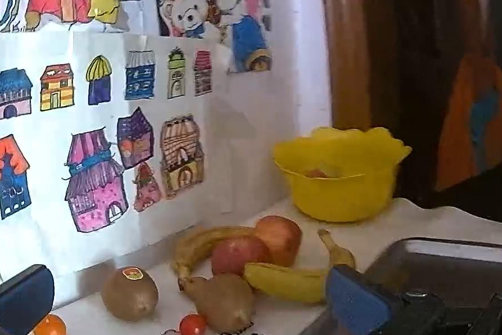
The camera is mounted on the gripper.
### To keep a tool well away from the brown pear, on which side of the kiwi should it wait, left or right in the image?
left

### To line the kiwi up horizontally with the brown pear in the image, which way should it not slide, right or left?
left

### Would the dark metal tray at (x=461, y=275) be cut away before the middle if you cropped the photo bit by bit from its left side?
no

